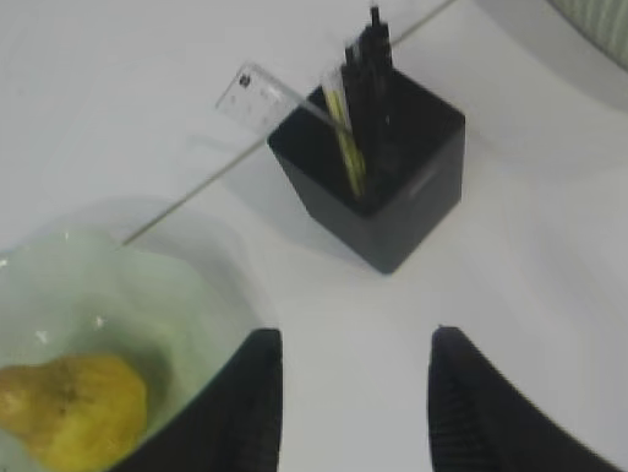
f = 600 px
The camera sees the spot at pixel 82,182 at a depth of 45cm.
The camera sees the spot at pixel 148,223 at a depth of 42cm.
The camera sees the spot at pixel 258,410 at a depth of 10cm.
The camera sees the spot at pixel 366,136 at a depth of 30cm.
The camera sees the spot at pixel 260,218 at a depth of 41cm.
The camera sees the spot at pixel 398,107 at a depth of 30cm.
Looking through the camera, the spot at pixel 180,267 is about 36cm away.
